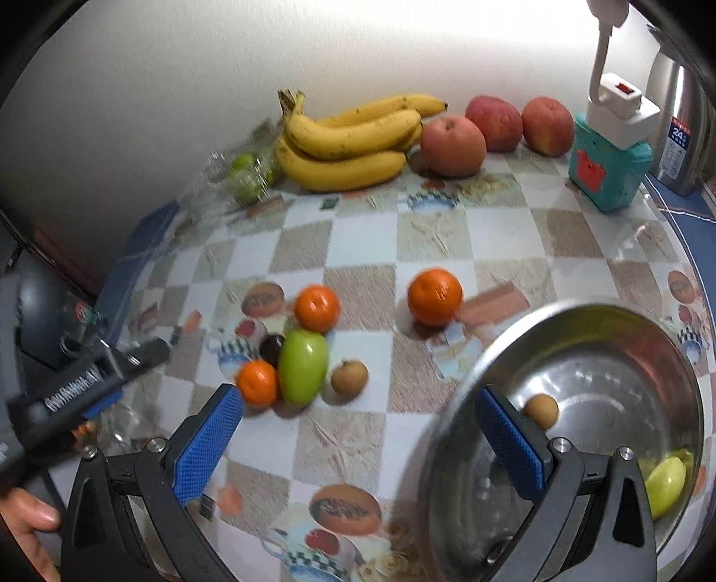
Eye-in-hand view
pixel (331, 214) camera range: 28.7 centimetres
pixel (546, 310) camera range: 14.5 centimetres
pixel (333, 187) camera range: 29.7 centimetres
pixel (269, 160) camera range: 31.3 centimetres
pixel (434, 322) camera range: 18.5 centimetres
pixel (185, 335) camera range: 28.1 centimetres
